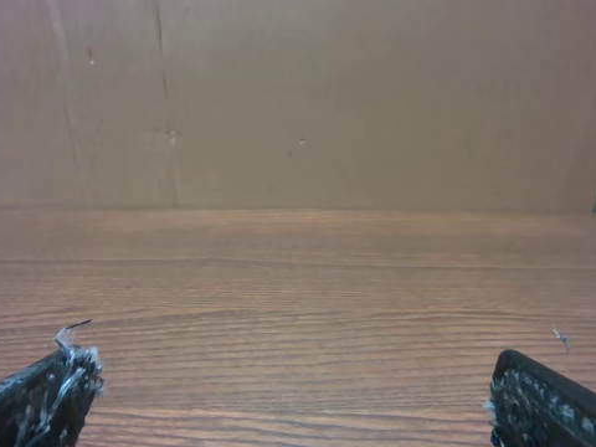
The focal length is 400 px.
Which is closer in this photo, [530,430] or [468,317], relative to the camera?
[530,430]

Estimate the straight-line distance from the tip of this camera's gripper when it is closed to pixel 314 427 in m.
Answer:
0.22

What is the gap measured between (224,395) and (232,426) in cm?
2.9

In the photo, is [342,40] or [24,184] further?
[24,184]

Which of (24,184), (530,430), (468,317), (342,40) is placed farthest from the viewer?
(24,184)

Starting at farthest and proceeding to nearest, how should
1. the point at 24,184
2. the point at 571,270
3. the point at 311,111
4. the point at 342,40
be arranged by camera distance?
the point at 24,184 > the point at 311,111 > the point at 342,40 > the point at 571,270

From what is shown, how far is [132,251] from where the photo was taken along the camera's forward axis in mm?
508

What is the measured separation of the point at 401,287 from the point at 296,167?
255 millimetres

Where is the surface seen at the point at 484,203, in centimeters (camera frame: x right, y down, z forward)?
(29.2, -3.2, 62.8)

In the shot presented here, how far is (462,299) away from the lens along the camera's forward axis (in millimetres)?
415

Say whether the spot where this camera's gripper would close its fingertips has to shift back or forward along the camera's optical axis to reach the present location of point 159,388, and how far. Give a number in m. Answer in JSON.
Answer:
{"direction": "forward", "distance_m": 0.221}

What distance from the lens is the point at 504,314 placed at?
0.39 metres

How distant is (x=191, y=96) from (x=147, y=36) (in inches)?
3.65

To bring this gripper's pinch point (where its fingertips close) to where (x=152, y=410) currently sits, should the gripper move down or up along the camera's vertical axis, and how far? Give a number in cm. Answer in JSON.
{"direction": "down", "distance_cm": 10.4}

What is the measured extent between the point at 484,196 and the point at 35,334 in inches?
23.88

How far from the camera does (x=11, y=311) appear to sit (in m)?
0.40

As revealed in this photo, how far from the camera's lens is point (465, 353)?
0.35m

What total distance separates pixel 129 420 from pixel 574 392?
11.76 inches

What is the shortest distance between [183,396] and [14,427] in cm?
26.3

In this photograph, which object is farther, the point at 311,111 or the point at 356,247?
the point at 311,111

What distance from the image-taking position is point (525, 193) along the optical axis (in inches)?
24.41

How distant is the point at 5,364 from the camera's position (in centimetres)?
33.7

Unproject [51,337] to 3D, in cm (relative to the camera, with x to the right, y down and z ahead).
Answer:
(-22.6, 10.4, 36.8)

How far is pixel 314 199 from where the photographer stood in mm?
626

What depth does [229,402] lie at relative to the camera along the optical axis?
0.30 meters

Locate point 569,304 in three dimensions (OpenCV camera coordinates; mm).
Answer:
(276, 83, 406)

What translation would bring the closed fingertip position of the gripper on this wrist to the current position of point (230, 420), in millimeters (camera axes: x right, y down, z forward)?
(-49, 108, 195)
